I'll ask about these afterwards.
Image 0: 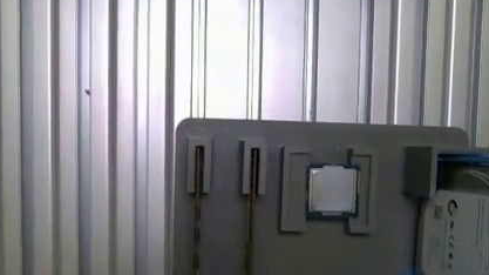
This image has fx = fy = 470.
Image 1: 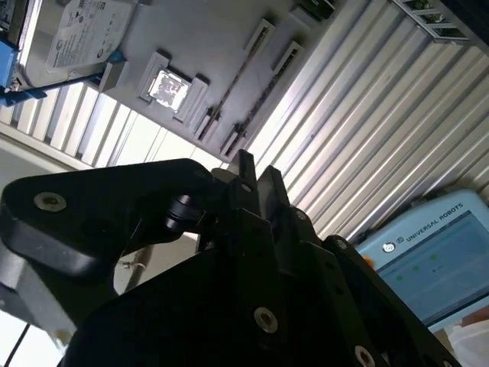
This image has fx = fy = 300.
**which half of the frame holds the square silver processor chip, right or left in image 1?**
left

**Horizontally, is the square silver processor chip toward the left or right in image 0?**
right

